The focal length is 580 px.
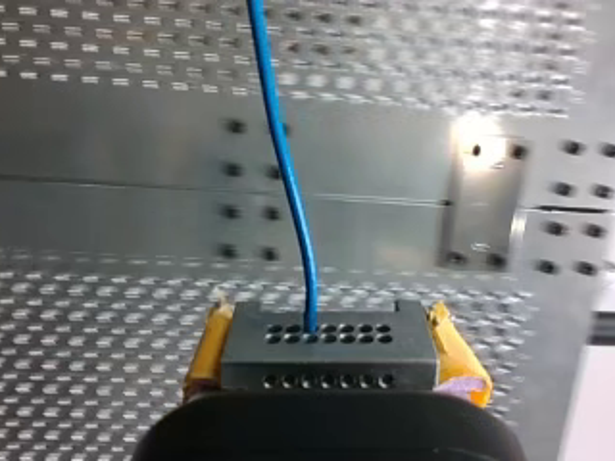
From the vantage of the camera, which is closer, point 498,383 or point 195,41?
point 195,41

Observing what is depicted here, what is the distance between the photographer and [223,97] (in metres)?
0.399

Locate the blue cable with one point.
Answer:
(289, 173)

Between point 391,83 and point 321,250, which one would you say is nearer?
point 391,83

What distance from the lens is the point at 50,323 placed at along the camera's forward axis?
0.431 m

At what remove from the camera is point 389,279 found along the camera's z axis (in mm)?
434

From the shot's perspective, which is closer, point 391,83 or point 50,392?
point 391,83

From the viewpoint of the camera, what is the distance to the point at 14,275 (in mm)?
423

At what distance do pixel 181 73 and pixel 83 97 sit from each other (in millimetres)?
68

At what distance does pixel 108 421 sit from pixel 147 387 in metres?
0.042

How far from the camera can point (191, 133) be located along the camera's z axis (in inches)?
15.91

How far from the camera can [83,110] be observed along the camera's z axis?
0.398m

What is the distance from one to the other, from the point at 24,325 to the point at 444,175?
12.88 inches

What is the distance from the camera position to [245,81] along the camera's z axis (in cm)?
39.7

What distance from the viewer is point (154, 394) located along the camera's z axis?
1.470 ft

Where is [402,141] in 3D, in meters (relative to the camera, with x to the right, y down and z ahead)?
(0.067, -0.063, 0.410)

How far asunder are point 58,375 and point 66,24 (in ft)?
0.828

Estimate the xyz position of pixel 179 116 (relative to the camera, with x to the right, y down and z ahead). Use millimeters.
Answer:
(-87, -78, 401)
